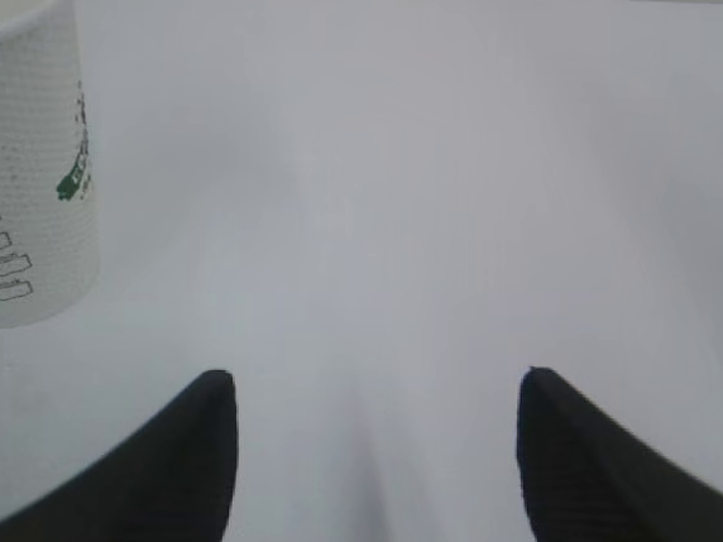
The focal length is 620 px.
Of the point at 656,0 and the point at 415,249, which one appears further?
the point at 656,0

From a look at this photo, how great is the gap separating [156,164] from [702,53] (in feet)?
1.242

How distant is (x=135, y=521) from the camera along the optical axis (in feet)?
0.248

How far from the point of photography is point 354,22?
403 millimetres

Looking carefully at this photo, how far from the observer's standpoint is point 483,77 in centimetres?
37.7

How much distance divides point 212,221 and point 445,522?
6.02 inches

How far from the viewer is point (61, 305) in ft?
0.744

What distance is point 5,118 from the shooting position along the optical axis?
0.514 ft

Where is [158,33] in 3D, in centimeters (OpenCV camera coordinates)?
(-11.8, -13.9, 36.3)

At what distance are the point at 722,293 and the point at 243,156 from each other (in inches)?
9.04

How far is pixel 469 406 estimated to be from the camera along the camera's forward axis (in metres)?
0.225

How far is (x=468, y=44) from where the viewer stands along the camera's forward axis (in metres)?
0.401

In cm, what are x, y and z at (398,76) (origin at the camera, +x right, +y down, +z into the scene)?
(2.2, -11.6, 36.7)

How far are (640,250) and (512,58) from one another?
168mm

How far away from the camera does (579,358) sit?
24.6 centimetres

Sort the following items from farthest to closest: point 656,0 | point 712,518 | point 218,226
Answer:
point 656,0 > point 218,226 > point 712,518

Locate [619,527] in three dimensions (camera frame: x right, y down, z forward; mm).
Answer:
(32, 32, 78)

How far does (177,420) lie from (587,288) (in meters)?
0.216

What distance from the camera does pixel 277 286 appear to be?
251 millimetres

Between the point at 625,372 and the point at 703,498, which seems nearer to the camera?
the point at 703,498

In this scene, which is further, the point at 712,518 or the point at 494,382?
the point at 494,382

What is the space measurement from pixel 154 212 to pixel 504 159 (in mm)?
177

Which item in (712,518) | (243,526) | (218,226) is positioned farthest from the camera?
(218,226)
